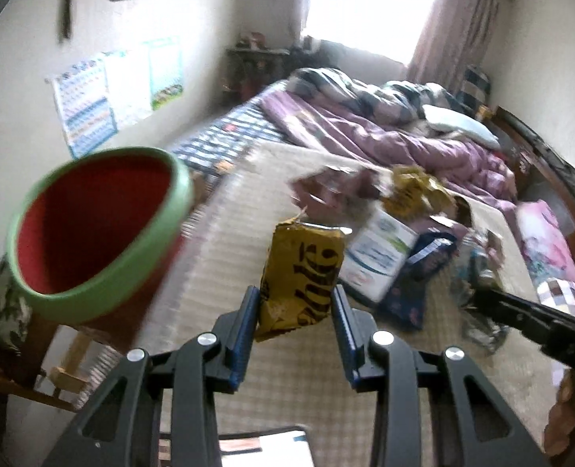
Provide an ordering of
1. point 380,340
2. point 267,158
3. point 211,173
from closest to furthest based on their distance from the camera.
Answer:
point 380,340 < point 267,158 < point 211,173

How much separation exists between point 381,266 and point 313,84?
1558mm

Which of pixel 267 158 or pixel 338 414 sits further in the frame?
pixel 267 158

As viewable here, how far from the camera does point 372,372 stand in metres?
0.063

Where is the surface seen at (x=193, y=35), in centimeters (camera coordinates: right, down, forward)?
(-83.6, -170.1, 147.7)

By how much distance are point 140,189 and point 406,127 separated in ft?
4.957

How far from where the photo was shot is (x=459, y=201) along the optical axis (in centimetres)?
30.6

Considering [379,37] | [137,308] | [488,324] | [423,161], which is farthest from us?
[379,37]

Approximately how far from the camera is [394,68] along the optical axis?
81.96 inches

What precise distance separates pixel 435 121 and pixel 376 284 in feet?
4.753

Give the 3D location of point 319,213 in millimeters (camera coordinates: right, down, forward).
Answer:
(35, -22, 266)

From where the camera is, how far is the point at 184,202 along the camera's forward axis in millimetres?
207

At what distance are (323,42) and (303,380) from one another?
2.933 meters

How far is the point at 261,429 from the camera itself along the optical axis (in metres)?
0.139

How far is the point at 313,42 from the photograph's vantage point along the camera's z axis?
208.4cm

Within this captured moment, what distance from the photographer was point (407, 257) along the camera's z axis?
220 millimetres

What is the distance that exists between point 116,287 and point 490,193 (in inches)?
54.34

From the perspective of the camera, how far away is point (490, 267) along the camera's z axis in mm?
131

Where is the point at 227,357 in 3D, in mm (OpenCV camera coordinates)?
(-20, 41, 72)

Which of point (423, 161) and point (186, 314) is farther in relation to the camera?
point (423, 161)

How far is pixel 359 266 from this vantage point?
0.207 metres

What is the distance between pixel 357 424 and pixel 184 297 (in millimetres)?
185

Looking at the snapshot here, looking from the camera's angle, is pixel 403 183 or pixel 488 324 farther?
pixel 403 183
